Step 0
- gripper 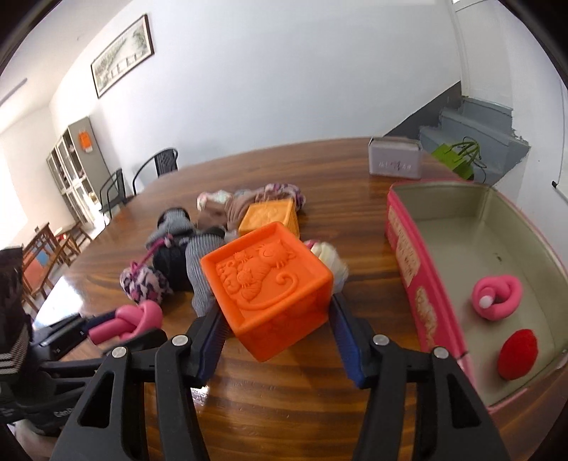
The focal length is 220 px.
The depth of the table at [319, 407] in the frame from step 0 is 12.1 cm.
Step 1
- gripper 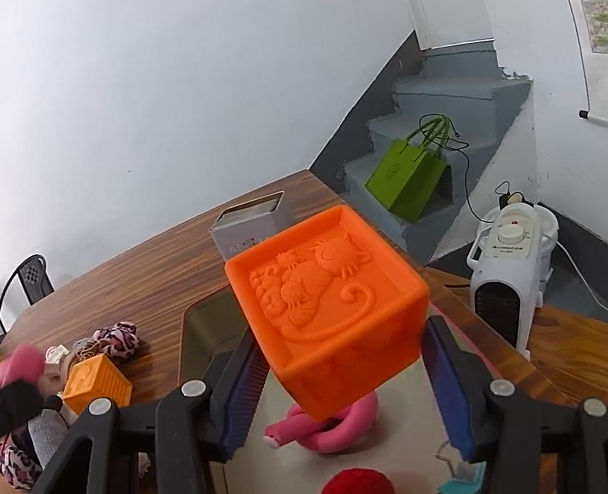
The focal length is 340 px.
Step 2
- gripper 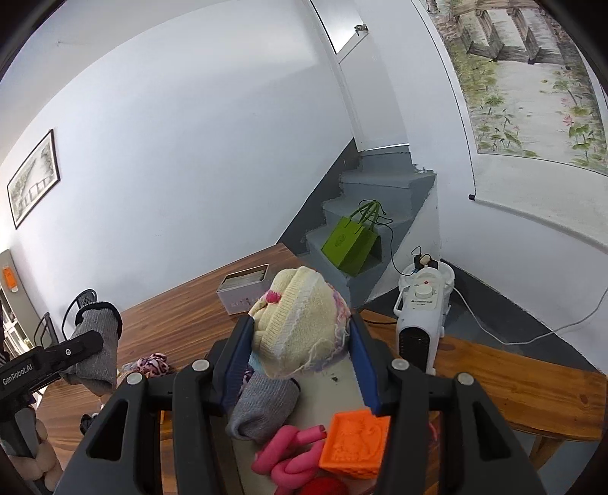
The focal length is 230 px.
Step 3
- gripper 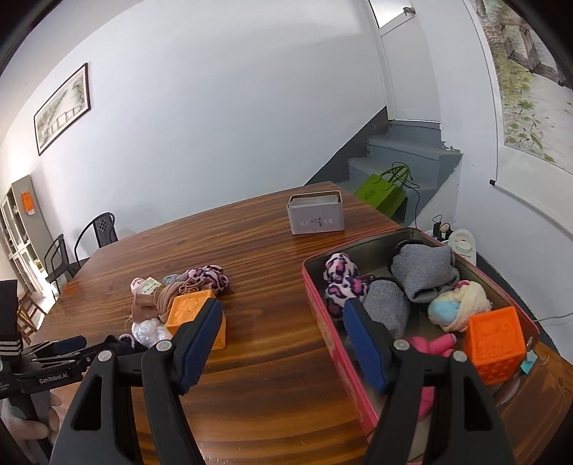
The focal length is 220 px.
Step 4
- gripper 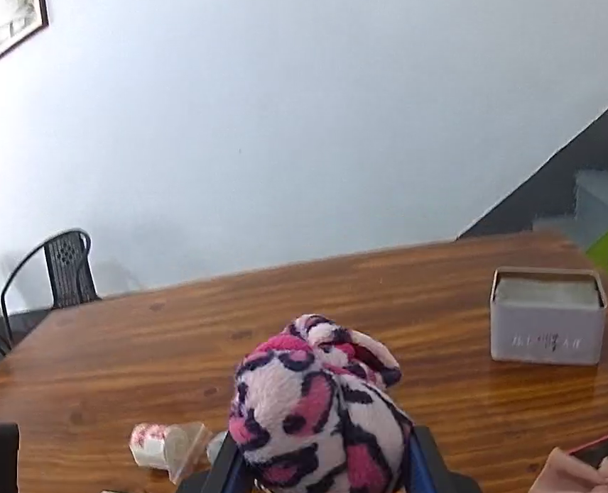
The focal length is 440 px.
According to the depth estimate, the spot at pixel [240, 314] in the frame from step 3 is 28.2 cm from the camera.
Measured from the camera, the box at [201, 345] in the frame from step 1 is 29.3 cm away.
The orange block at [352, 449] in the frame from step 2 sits 12.5 cm from the camera.
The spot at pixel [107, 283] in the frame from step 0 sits 29.3 cm from the camera.
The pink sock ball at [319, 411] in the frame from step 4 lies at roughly 9.7 cm from the camera.
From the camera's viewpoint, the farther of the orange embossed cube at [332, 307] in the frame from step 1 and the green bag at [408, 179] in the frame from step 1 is the green bag.
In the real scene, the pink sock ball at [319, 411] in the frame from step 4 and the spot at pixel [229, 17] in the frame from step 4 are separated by 191.7 cm, point to point.
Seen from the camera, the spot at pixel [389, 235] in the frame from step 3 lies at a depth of 27.7 cm.
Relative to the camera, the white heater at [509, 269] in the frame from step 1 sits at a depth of 39.3 cm.
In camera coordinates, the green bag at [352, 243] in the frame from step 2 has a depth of 110.3 cm.
